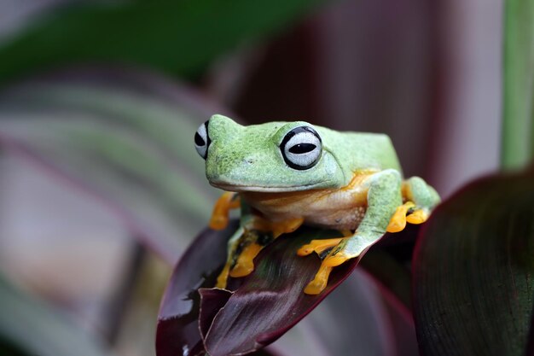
(1) distance from camera to the tree frog @ (307, 189)?
A. 124 mm
B. 198 mm
Solution: B
(2) please estimate depth for the spot at pixel (510, 264)
A. 112 mm
B. 165 mm
Solution: B
(3) whats closer to the camera the spot at pixel (361, 294) or the spot at pixel (479, 207)
A. the spot at pixel (361, 294)
B. the spot at pixel (479, 207)
Solution: B
(4) Checking: how far is the spot at pixel (375, 183) from my camera right now?
A. 296 mm
B. 204 mm
C. 623 mm
D. 429 mm
Solution: B
